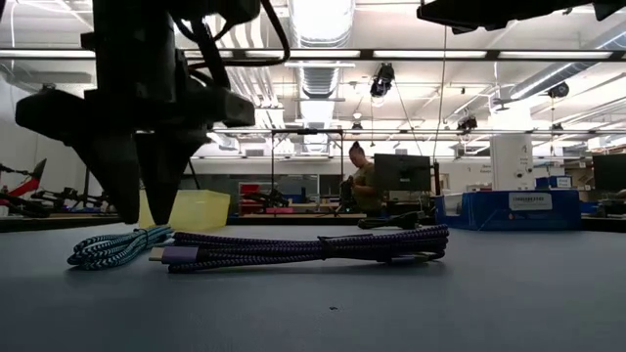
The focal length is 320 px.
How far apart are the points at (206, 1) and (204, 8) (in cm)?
0.8
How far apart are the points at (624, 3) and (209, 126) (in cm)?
45.6
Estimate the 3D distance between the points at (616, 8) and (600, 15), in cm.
2.0
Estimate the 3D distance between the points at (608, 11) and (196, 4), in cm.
43.8
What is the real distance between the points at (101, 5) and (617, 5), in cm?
50.0
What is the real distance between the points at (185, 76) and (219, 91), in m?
0.086
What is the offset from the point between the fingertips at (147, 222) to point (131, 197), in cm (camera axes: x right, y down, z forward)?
-1.4, -2.1, 0.2
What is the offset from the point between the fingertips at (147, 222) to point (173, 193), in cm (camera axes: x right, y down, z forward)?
2.2, -2.4, -0.2
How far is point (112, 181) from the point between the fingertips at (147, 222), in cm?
4.1
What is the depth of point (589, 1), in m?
0.357
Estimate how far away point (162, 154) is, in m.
0.235
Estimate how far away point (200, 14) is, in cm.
23.6
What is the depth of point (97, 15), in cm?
23.1
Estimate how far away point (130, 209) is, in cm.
26.0
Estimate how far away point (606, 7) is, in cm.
35.8
